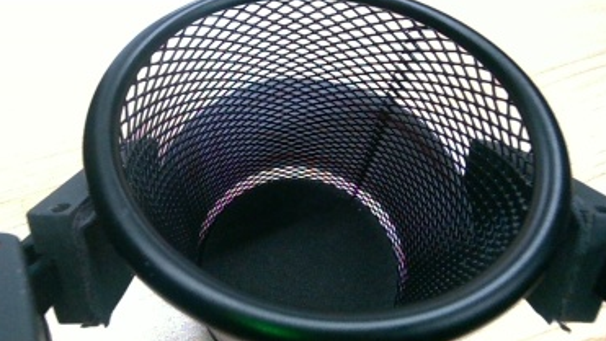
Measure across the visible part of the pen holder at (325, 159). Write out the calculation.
Actual size ≈ 9.1 cm
Edges: (85, 168), (567, 168)
Size in the image = 567 - 85 = 482 px
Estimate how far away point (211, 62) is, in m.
0.104
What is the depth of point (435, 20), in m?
0.097
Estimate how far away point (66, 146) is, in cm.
18.2
